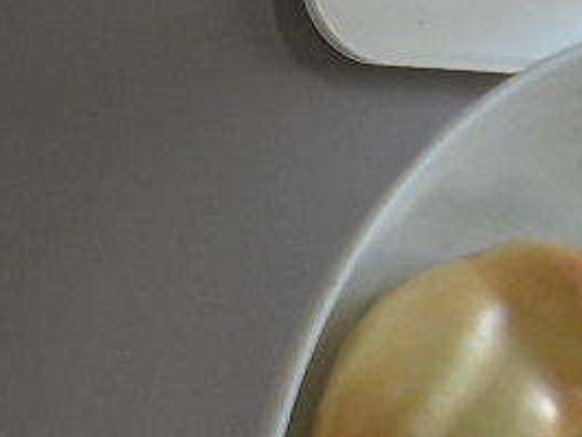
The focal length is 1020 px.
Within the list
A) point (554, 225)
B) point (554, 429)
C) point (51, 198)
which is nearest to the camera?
point (554, 429)

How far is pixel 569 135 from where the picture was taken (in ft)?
0.580

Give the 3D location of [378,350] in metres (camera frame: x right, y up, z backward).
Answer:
(0.011, -0.016, -0.129)

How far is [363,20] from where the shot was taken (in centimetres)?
42.5

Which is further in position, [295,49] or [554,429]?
[295,49]

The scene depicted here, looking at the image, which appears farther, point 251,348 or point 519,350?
point 251,348

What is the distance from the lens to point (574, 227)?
184 mm

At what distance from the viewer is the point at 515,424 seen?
0.410 feet

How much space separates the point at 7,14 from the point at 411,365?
26.7 cm

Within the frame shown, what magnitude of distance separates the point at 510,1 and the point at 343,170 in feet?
0.387

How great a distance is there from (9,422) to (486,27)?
0.864 feet

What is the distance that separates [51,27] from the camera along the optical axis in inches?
14.10

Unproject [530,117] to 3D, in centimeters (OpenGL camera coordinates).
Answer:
(3.8, 1.6, -17.1)

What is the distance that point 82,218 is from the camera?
1.186 feet

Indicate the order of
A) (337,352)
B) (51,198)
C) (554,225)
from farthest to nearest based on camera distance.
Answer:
(51,198) → (554,225) → (337,352)

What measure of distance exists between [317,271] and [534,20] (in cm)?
16.0

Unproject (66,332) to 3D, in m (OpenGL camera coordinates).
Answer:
(-0.079, -0.041, -0.357)

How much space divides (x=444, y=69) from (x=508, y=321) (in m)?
0.330

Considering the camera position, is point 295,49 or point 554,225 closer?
point 554,225

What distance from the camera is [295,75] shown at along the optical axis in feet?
1.344

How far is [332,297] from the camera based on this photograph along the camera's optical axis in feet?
0.488

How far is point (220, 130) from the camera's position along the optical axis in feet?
1.285

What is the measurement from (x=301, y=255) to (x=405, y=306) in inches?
10.82
